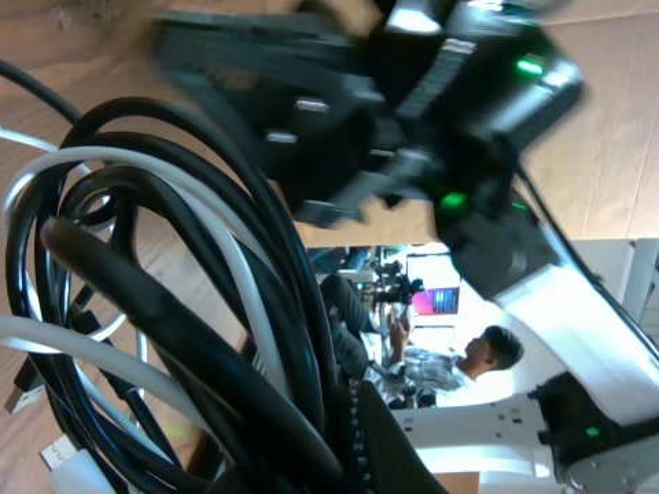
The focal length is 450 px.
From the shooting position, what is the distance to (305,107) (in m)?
0.19

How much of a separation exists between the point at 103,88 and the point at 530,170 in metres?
0.76

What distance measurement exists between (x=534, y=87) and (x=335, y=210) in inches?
4.92

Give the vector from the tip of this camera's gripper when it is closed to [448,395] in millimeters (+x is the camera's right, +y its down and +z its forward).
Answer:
(506, 600, 1799)

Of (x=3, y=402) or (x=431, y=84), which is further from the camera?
(x=3, y=402)

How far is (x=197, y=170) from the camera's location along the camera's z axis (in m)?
0.09

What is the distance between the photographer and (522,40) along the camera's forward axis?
216mm

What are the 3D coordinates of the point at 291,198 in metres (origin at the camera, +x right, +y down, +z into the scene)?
(-0.018, -0.023, 0.210)

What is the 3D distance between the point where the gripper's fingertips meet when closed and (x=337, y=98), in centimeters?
13.4

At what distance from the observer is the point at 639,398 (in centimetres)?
35.1

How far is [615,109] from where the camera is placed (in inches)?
30.57

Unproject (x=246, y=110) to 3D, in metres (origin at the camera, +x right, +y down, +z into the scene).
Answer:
(-0.035, -0.058, 0.189)

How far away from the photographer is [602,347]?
333 mm

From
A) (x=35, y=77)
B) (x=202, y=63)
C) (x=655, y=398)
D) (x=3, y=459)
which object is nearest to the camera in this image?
(x=202, y=63)

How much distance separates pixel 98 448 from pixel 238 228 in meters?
0.08

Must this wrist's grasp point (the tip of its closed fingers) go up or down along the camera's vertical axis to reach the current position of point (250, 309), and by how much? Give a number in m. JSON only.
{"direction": "up", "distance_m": 0.022}

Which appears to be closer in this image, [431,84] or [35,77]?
[431,84]

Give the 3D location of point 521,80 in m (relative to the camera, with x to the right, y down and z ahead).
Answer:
(0.098, -0.086, 0.228)

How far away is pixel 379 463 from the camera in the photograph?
0.06 m

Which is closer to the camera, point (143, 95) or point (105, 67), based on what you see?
point (105, 67)

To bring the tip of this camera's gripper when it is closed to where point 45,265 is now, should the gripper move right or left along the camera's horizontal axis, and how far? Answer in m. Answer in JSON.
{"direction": "left", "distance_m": 0.076}

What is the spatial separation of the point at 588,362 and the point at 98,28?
461mm

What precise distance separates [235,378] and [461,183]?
0.761 feet

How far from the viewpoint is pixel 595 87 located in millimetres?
765

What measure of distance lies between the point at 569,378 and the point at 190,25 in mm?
412

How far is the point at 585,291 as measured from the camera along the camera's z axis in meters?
0.31

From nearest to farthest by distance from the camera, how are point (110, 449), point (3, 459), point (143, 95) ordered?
1. point (110, 449)
2. point (3, 459)
3. point (143, 95)
